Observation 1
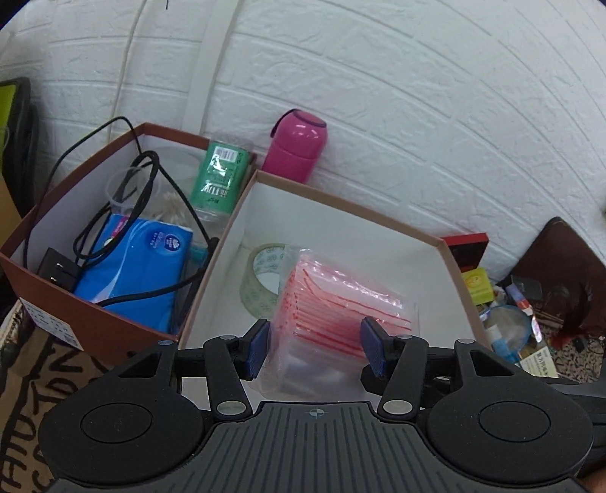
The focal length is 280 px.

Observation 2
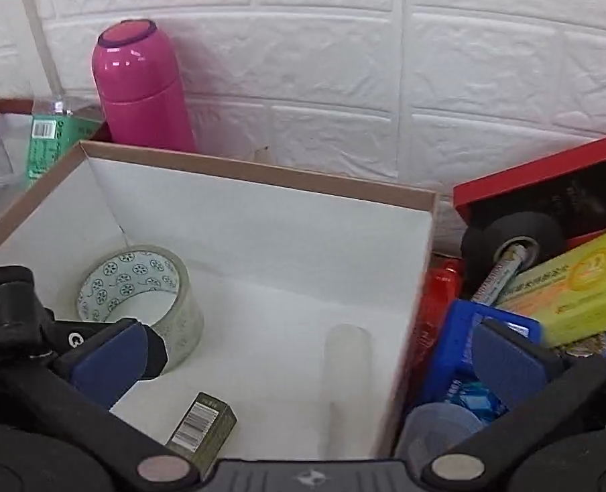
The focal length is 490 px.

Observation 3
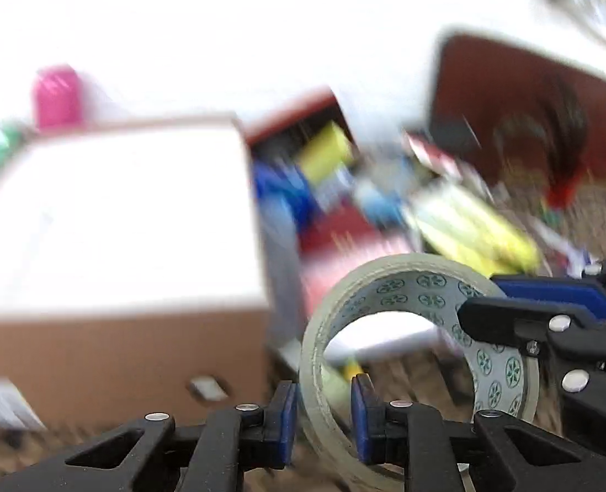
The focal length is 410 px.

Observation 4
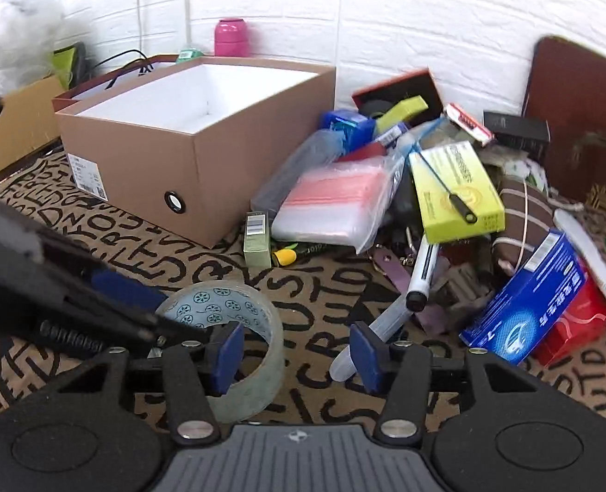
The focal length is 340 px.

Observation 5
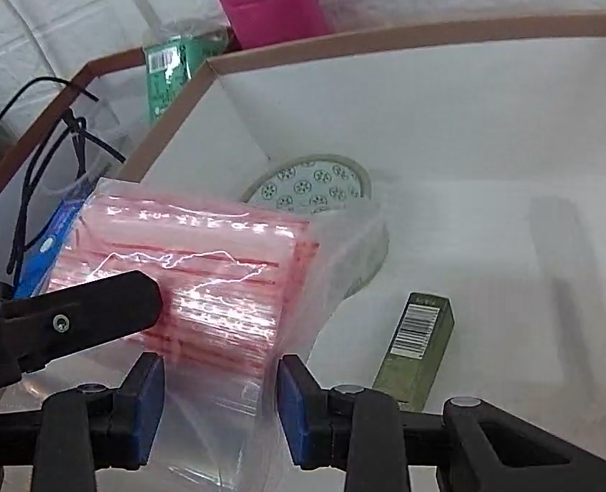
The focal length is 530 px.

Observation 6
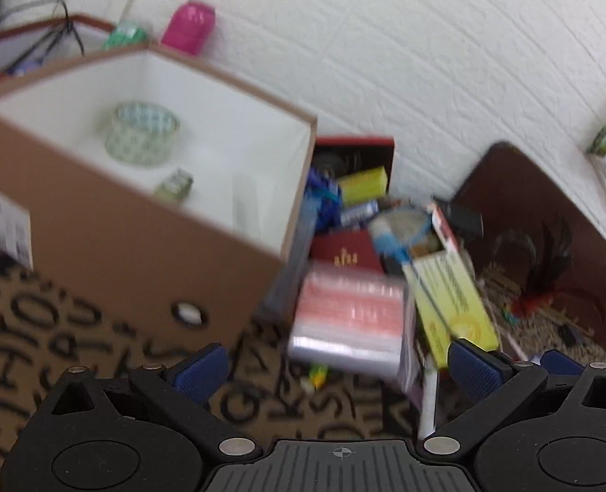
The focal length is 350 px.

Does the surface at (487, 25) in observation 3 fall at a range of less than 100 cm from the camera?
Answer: Yes
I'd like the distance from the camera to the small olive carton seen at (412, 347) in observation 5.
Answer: 25.9 cm
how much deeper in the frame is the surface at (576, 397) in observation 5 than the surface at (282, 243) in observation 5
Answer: 7.5 cm
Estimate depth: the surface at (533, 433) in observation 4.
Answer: 4.7 cm
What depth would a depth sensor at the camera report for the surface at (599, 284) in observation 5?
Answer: 26.2 cm
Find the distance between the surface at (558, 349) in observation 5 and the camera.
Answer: 25.1 cm
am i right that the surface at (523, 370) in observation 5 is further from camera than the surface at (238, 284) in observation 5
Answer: Yes
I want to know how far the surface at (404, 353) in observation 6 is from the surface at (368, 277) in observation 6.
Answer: 7.6 cm
